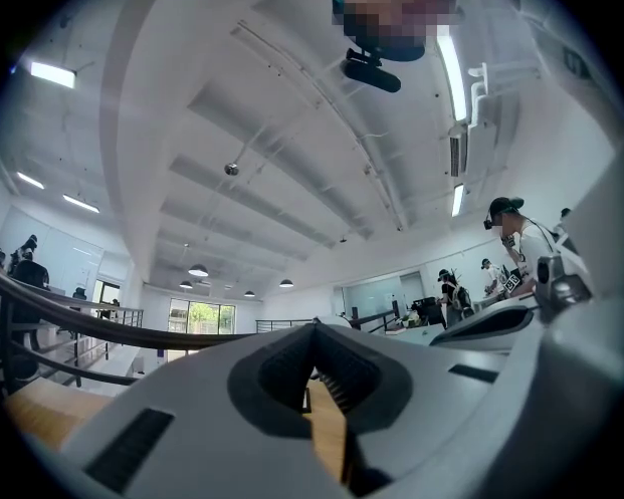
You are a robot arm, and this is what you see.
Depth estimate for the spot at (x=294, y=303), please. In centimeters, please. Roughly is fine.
620 centimetres.
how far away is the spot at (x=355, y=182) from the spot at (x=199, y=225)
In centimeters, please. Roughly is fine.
422 centimetres.
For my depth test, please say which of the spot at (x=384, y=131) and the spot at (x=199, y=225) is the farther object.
The spot at (x=199, y=225).
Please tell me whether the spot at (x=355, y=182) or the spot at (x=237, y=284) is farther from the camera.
The spot at (x=237, y=284).
